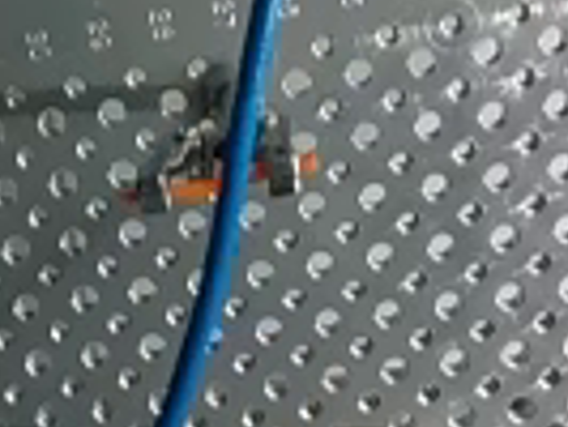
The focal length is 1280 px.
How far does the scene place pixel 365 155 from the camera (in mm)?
422

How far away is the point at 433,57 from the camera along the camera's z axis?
41.9 cm

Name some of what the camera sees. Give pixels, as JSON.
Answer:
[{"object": "orange-tipped clip", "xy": [288, 172]}]

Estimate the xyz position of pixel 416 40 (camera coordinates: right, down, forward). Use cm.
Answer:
(4.1, -5.4, 41.5)

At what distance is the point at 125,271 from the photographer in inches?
16.81

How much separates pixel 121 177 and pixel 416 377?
0.394 feet

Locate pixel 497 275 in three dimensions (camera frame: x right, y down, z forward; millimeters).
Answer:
(70, 21, 431)

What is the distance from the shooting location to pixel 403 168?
0.425m

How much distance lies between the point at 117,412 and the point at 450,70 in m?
0.159

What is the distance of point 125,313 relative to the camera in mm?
431

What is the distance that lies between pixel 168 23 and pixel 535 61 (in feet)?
0.380

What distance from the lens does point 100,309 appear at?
1.408ft

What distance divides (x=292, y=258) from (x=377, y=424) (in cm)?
6.6

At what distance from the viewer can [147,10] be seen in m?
0.411

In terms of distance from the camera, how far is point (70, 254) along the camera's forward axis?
426 millimetres
